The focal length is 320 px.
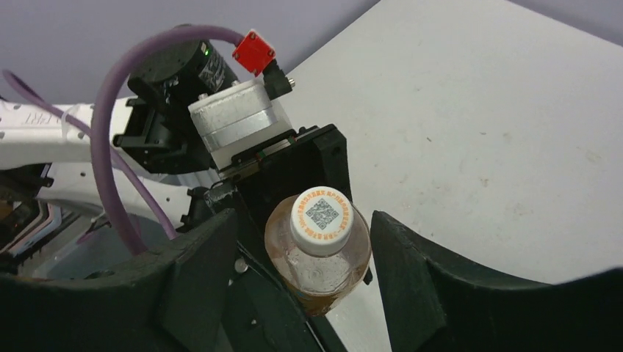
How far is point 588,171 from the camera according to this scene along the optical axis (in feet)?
1.603

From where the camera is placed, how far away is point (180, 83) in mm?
224

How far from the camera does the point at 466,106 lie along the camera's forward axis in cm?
60.8

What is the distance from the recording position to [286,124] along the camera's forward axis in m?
0.223

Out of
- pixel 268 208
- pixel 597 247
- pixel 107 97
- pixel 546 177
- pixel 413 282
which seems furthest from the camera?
pixel 546 177

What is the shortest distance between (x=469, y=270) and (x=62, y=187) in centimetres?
50.0

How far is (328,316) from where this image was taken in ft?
1.728

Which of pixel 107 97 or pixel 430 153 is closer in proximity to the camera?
pixel 107 97

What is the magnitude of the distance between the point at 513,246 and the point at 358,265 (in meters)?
0.416

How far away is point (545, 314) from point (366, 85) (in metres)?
0.712

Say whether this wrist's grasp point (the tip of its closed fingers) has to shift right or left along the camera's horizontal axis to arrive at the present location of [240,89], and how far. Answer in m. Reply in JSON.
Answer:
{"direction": "left", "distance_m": 0.033}

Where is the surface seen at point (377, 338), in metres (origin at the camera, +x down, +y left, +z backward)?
(0.252, -0.105, -0.489)

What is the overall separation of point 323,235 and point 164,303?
83 millimetres

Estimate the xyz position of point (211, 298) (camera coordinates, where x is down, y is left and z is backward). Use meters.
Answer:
(0.041, 0.033, -0.106)

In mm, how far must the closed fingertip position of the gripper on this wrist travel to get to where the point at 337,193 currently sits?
20

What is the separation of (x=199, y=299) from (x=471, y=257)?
1.637 feet

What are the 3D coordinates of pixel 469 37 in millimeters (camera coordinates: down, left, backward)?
(-297, -342, -676)

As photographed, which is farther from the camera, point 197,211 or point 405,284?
point 197,211

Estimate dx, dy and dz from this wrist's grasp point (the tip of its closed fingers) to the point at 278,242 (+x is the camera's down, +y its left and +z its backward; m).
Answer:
(0.021, 0.015, -0.039)

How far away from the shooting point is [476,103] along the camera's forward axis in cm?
60.3

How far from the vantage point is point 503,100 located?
23.15 inches

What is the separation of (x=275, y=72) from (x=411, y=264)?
5.26 inches

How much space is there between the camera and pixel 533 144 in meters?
0.534

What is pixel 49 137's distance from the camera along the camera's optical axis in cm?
31.6

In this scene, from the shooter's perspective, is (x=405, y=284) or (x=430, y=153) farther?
(x=430, y=153)

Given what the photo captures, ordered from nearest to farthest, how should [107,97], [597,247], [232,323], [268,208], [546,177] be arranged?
[107,97], [268,208], [597,247], [546,177], [232,323]

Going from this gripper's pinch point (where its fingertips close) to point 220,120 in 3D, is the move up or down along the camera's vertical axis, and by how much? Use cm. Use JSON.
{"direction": "up", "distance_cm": 4.6}
